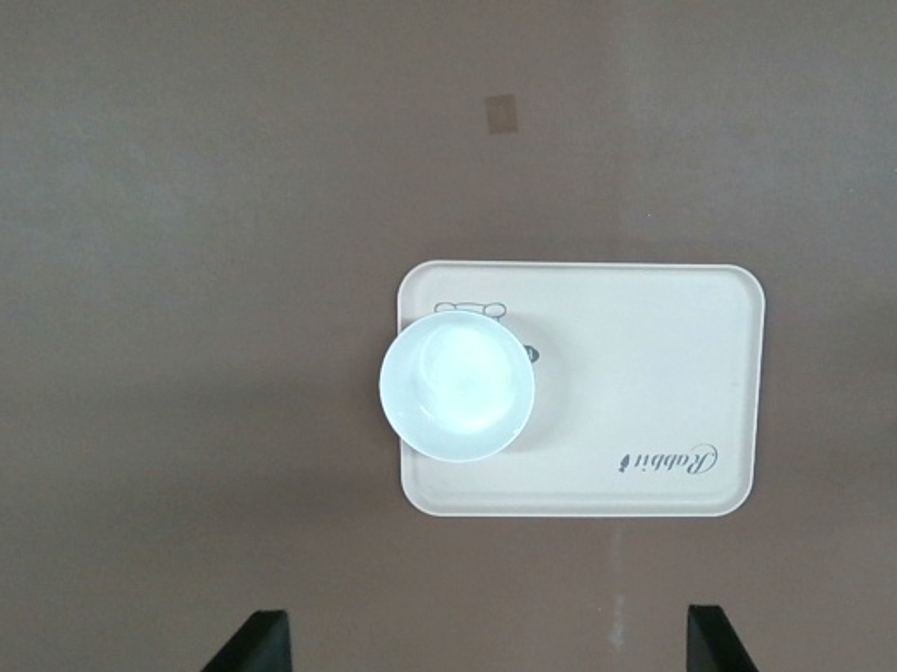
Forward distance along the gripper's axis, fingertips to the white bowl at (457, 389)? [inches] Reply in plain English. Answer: That'd be 15.4 inches.
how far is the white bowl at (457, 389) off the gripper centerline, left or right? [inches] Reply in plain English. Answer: Approximately 2.1 inches to the left.
